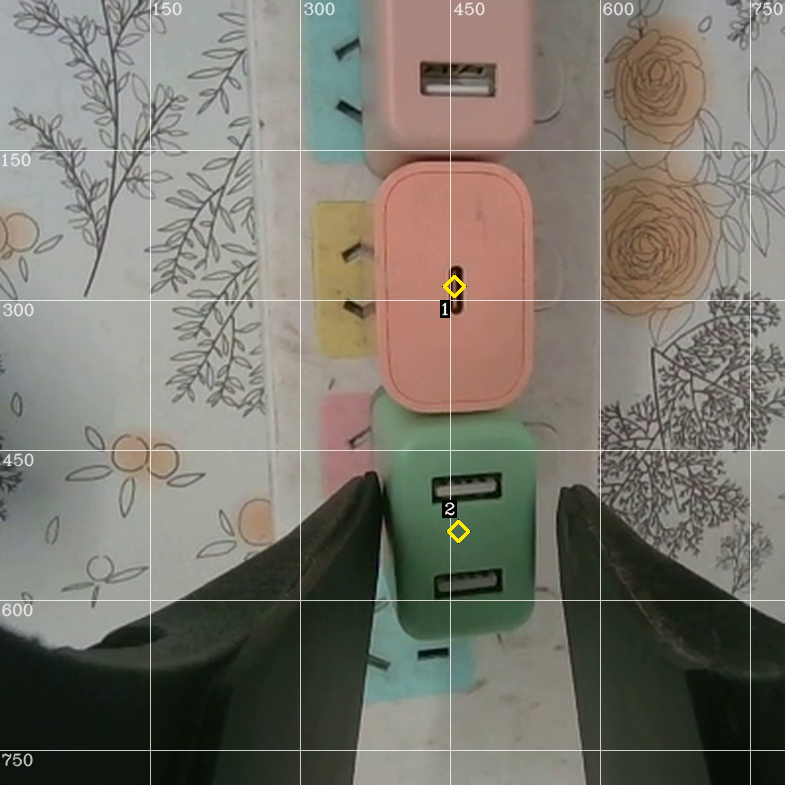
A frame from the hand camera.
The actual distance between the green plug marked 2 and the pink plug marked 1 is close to 43 mm.
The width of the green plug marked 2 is 26 mm.
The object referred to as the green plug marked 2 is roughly 41 mm long.
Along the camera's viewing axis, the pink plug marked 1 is 133 mm out.
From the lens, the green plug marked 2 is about 137 mm away.
